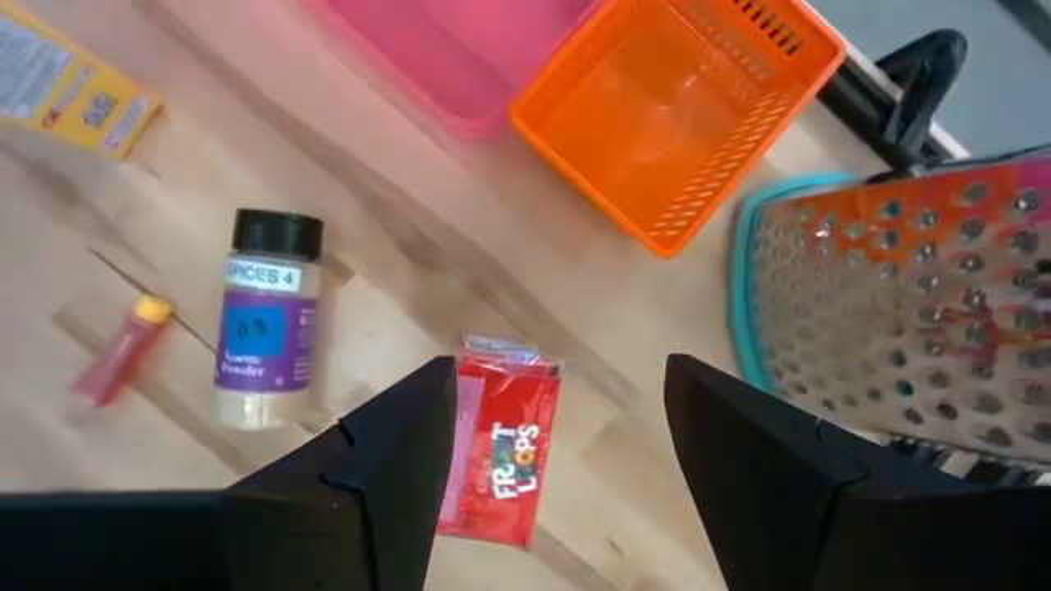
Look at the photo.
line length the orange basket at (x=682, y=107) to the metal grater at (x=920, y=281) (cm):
17
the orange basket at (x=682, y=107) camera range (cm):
33
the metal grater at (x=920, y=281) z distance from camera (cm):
21
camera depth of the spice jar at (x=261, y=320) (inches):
10
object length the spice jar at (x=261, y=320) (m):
0.11
